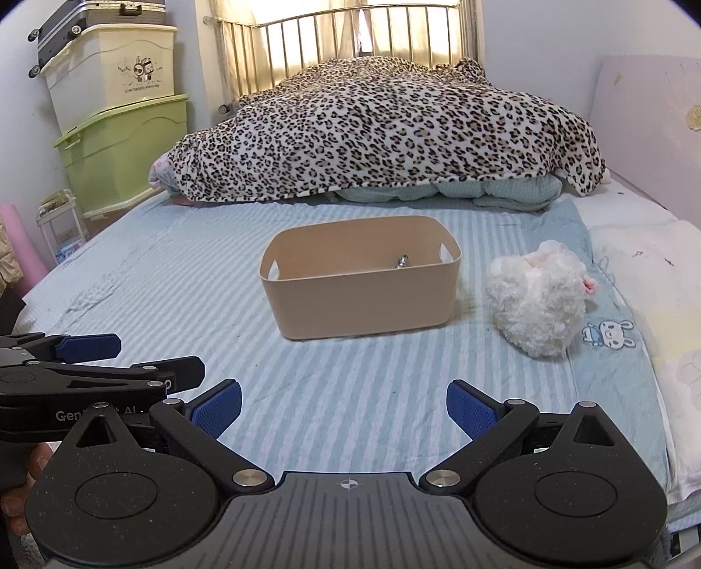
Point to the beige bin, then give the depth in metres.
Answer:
(359, 280), 0.416 metres

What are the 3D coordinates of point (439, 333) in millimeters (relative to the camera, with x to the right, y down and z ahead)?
(133, 39, 476)

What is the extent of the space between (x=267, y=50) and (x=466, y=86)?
1.695 meters

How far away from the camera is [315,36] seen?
5.177ft

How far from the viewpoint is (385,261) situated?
24.09 inches

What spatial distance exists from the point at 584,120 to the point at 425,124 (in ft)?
1.539

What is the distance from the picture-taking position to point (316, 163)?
0.875 meters

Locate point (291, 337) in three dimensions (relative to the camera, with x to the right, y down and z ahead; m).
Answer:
(-0.087, 0.045, 0.482)

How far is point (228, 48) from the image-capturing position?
1.388 metres

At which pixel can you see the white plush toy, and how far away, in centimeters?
(537, 298), 39.0 centimeters

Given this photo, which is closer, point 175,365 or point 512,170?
point 175,365

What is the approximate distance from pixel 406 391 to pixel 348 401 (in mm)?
74

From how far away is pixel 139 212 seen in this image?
1092 millimetres

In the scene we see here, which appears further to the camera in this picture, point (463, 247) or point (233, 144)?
point (233, 144)

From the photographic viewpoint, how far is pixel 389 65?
4.416 ft

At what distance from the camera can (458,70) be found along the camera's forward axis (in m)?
1.141

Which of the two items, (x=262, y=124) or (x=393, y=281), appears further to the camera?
(x=262, y=124)

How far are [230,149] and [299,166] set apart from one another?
0.279 m

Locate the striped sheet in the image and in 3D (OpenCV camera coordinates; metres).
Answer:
(184,280), at (-0.366, -0.059, 0.658)

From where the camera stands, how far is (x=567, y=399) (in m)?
0.345
